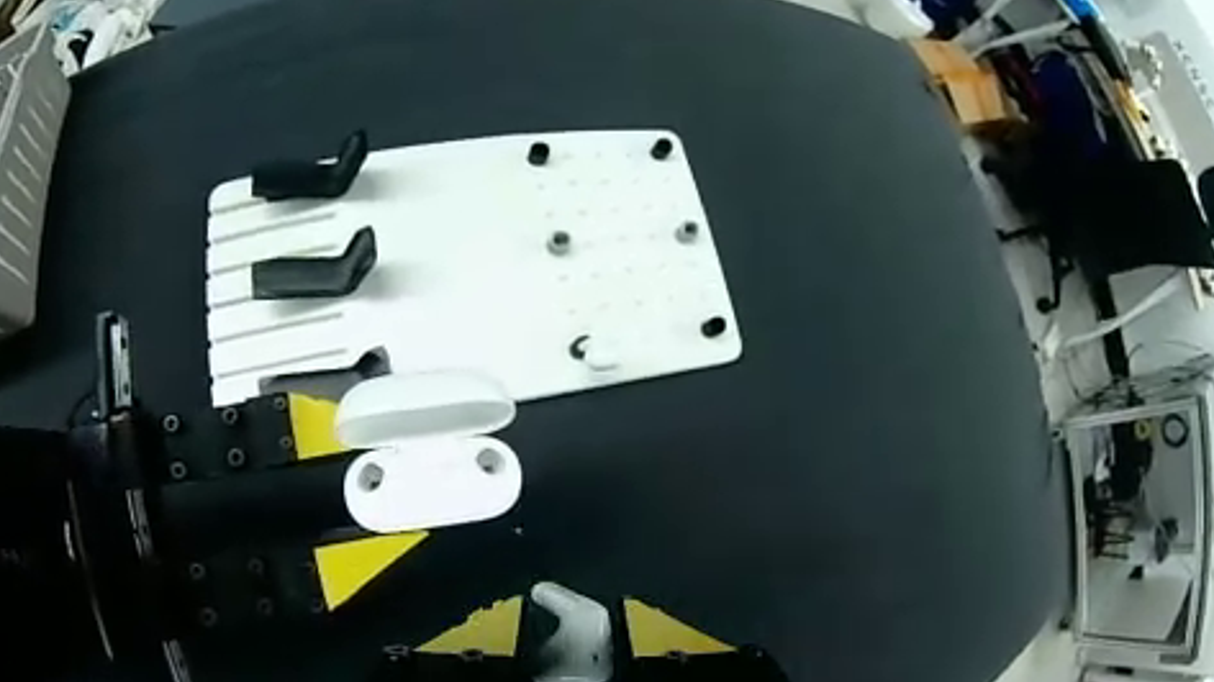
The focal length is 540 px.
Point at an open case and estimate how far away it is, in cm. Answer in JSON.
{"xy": [432, 480], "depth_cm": 14.3}
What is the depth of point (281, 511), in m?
0.247
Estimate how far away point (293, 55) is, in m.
0.284
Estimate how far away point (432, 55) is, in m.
0.306
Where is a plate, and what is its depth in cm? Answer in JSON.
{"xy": [517, 255], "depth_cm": 28.9}
